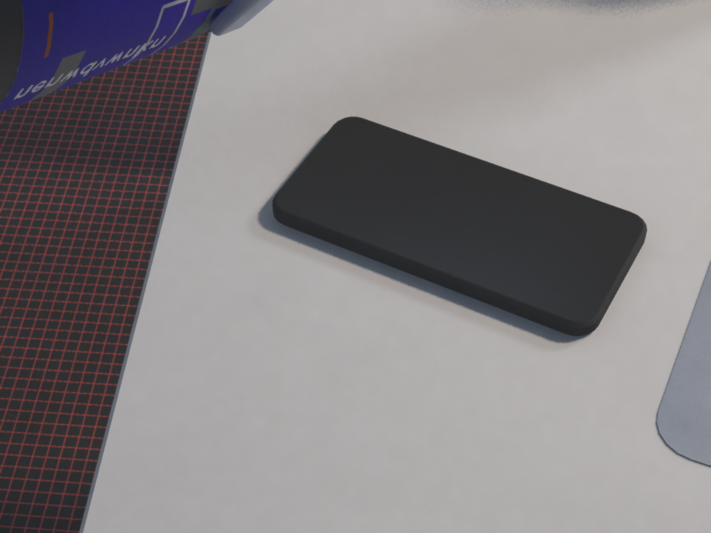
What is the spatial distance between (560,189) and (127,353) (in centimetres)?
20.3

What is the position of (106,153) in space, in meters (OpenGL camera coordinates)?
(-0.277, 0.125, -1.531)

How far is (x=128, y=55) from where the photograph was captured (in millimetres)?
320

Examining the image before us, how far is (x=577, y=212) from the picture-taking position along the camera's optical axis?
601mm

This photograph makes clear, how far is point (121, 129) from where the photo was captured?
1.558 metres

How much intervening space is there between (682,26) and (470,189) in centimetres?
17.3

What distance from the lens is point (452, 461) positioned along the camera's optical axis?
0.522 m

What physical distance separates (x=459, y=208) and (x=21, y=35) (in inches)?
13.59

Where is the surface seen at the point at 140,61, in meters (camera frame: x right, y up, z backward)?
(-0.256, 0.244, -1.641)

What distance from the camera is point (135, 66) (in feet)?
5.364

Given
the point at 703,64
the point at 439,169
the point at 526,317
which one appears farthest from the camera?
the point at 703,64

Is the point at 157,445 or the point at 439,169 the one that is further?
the point at 439,169

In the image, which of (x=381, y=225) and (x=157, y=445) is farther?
(x=381, y=225)

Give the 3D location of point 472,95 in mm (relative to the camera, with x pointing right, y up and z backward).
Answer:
(57, 83, -668)

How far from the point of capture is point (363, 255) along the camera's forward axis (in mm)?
593

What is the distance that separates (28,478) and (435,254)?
0.756 metres

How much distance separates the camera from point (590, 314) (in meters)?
0.561

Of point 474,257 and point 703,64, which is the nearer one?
point 474,257

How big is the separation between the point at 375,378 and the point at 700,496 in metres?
0.132

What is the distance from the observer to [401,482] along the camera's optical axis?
0.516 meters

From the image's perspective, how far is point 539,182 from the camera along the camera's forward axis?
614mm

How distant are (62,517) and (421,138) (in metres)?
0.701

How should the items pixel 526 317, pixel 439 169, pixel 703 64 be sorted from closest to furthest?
pixel 526 317, pixel 439 169, pixel 703 64
